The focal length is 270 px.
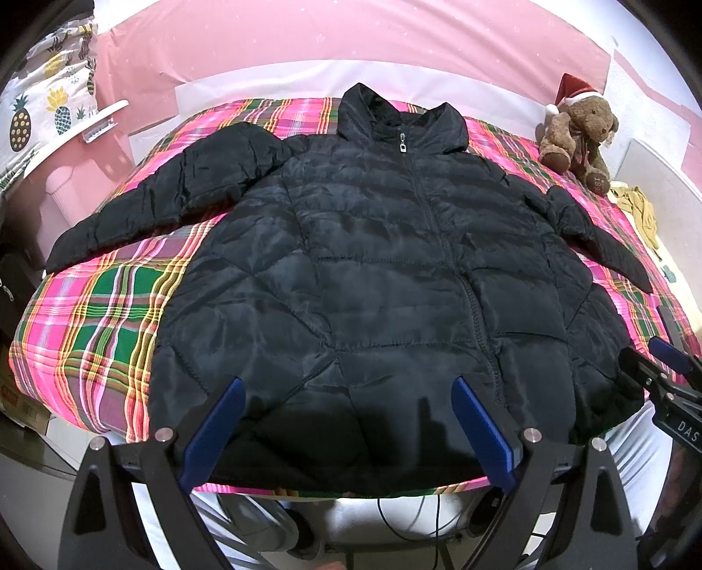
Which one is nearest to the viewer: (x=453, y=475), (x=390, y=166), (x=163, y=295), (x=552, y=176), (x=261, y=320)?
(x=453, y=475)

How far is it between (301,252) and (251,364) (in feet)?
0.361

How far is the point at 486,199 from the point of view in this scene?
0.343m

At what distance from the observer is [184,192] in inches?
11.19

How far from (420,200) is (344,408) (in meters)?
0.273

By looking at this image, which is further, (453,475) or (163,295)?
(163,295)

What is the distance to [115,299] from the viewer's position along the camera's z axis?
0.213 m

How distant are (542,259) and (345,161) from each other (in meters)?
0.301

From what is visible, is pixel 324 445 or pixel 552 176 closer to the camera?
pixel 324 445

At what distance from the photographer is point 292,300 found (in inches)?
7.89

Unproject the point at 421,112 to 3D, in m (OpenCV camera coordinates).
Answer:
(0.245, -0.616, 0.705)

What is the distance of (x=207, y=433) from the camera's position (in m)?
0.072

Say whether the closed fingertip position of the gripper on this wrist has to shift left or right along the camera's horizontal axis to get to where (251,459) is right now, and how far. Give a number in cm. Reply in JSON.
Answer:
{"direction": "left", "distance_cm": 5.3}

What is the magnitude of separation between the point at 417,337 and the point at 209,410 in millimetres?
146

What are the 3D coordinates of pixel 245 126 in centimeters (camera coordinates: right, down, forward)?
(-15.8, -27.0, 33.3)

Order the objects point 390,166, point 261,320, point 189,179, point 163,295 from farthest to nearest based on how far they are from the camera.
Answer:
point 390,166, point 189,179, point 163,295, point 261,320

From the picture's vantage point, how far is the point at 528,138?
75.3 centimetres

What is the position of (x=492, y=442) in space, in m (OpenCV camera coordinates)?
(0.046, 0.045, 0.068)

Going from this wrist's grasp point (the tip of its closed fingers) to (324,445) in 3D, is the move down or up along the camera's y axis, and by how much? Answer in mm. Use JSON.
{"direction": "down", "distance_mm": 49}

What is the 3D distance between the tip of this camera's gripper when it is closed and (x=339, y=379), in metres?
0.044

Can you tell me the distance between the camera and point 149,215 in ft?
0.894

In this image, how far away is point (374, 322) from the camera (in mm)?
197

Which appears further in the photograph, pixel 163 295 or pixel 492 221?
pixel 492 221

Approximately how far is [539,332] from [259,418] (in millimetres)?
229

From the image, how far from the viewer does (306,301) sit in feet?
0.668

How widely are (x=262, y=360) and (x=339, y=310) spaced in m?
0.070

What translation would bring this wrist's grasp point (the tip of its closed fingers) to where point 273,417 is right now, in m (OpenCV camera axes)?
(-0.043, 0.034, 0.014)
